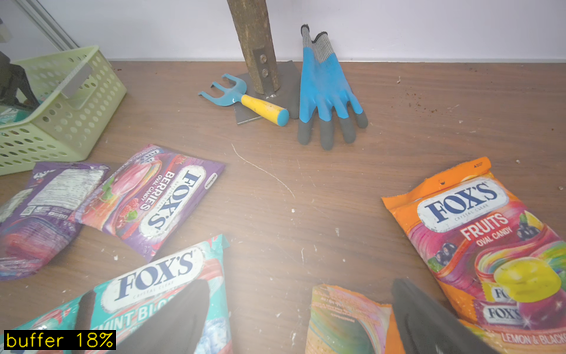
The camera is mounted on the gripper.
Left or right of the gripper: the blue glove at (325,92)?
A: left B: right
B: right
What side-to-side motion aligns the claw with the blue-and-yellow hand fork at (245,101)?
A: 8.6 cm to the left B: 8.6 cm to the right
A: 8.6 cm to the left
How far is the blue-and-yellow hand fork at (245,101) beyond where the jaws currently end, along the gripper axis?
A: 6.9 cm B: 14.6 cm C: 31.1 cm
C: 31.1 cm
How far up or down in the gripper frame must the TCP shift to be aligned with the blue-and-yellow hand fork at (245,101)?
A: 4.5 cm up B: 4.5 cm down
A: 4.5 cm up
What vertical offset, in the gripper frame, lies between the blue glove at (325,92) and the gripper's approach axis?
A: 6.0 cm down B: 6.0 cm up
B: 6.0 cm up
